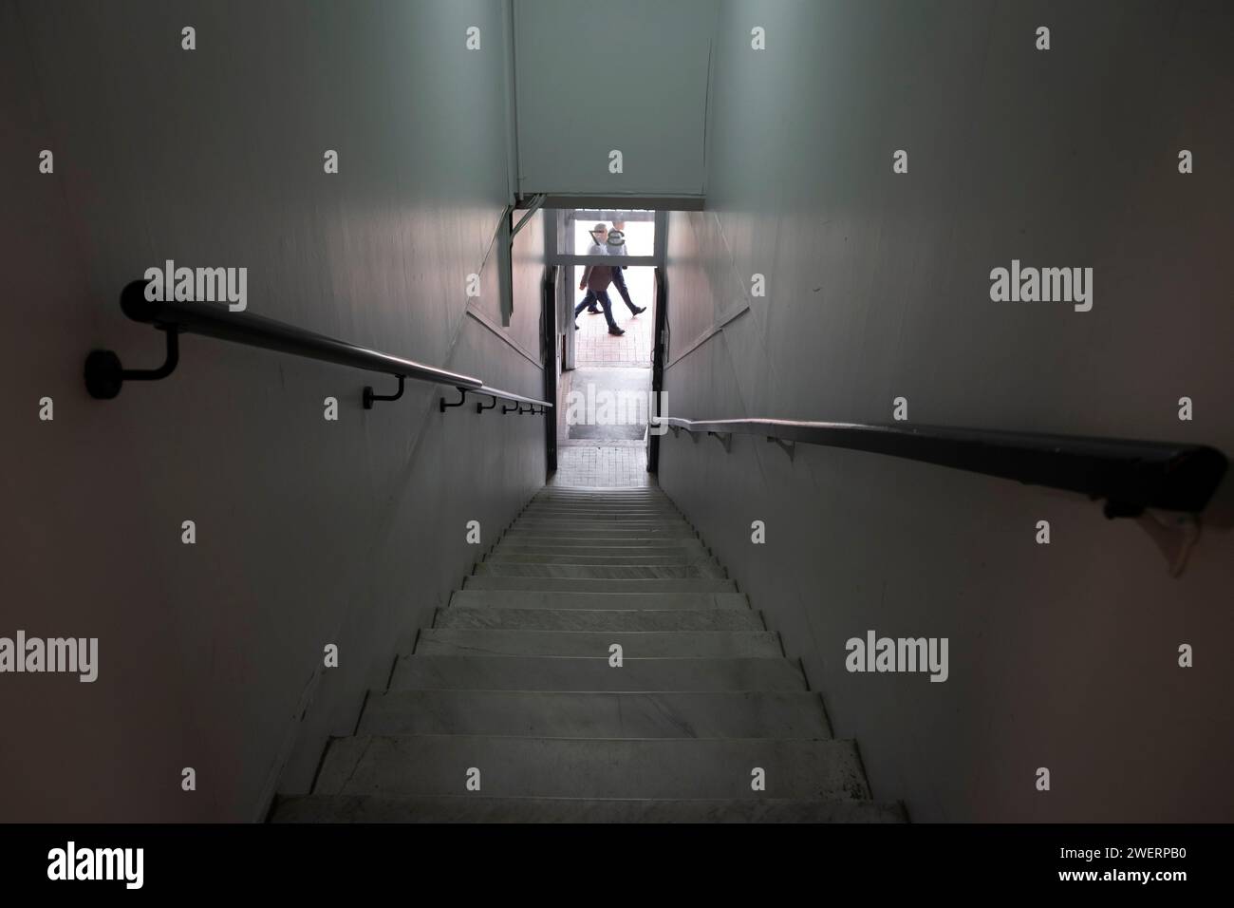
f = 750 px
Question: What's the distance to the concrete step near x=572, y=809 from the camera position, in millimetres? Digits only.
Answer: 1487

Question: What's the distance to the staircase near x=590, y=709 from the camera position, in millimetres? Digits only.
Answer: 1921

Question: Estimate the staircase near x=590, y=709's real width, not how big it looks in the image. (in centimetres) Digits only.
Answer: 117.0

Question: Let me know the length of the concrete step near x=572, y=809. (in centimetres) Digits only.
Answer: 125.0

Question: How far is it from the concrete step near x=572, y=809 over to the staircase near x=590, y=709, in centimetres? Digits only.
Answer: 43.7

